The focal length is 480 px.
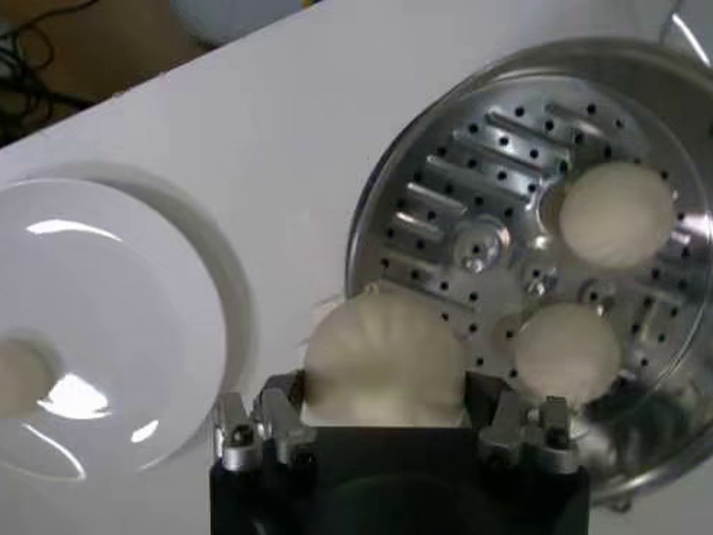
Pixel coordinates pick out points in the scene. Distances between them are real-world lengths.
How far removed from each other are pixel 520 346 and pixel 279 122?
12.40 inches

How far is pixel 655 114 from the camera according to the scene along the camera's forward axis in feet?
1.129

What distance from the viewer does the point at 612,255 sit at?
0.330 m

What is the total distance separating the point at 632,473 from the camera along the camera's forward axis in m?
0.321

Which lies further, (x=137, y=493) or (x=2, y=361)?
(x=137, y=493)

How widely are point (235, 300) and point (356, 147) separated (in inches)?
8.08

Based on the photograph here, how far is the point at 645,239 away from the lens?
321 mm

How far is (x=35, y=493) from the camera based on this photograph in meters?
0.540

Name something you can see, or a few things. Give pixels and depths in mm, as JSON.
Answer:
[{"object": "baozi", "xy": [384, 361], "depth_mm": 221}]

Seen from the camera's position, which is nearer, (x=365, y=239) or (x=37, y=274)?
(x=365, y=239)

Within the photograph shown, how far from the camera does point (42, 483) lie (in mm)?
539

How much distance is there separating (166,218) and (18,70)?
2.729ft

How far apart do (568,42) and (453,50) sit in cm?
22.7

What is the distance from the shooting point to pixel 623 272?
0.367 meters

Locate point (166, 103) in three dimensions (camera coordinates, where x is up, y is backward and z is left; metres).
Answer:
(0.164, -0.477, 0.191)

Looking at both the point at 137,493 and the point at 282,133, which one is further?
the point at 137,493

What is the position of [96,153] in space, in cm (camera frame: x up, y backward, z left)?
(11.5, -48.2, 26.3)

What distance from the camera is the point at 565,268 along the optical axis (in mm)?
366
